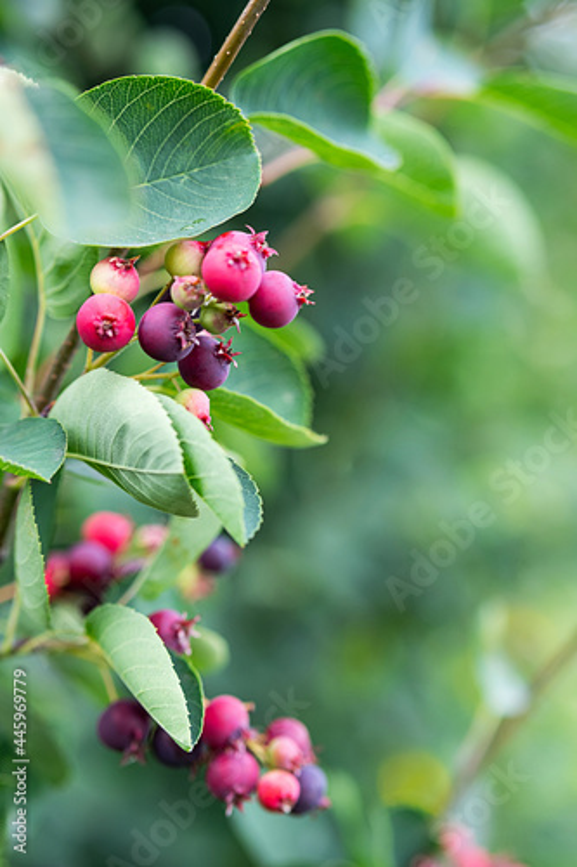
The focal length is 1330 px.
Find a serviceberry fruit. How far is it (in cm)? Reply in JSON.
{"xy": [125, 729], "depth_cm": 24.9}
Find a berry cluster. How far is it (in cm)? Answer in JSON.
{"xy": [193, 306], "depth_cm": 21.3}
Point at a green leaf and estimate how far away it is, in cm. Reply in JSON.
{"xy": [175, 156], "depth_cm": 21.3}
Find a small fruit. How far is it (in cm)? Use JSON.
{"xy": [233, 777], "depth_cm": 24.6}
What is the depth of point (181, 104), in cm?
20.9
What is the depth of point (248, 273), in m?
0.208
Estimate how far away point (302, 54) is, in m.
0.269
